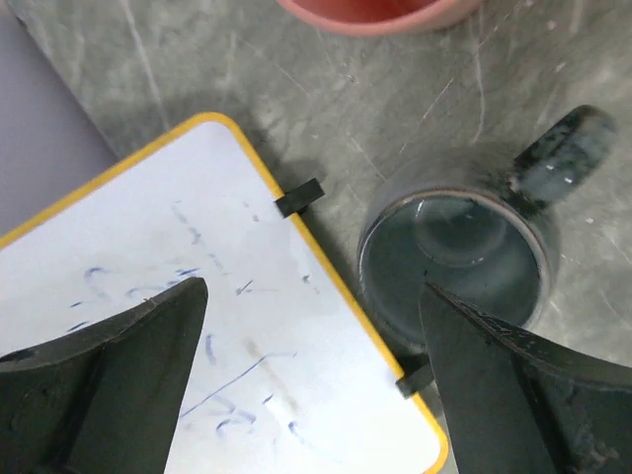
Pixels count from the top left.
With focus locked on the pink tumbler at 348,17, does the grey mug at 461,221 sit behind the focus or in front of the focus? -> behind the focus
Seen from the camera, in which direction would pushing the pink tumbler at 348,17 sideways first bring it nearer to the grey mug at 461,221: left or right? -> right
To pass between the small black clip at 301,197 and the grey mug at 461,221 without going around either, which side of the grey mug at 461,221 should the fingers skim past, right or left? -> left
Suppose we store range-from-camera for the small black clip at 301,197 and the pink tumbler at 348,17. Which gets the minimum of the two ranges, the pink tumbler at 348,17 or the small black clip at 301,197? -> the pink tumbler
